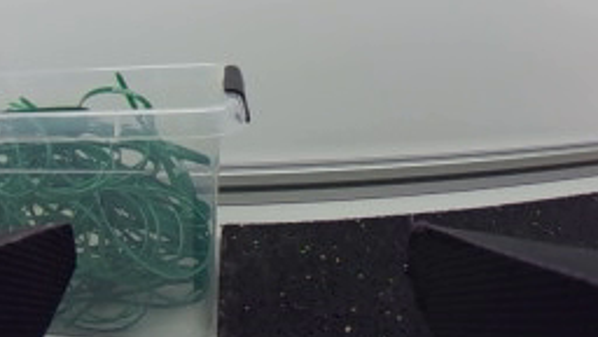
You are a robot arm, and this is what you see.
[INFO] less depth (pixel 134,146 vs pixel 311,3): Pixel 134,146.
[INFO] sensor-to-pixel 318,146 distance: 65 centimeters.
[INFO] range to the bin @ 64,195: 30 centimeters.
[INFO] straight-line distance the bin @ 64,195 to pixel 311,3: 39 centimeters.
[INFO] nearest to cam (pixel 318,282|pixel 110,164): Pixel 110,164.
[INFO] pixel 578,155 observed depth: 66 centimeters.
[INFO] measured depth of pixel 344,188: 63 centimeters.
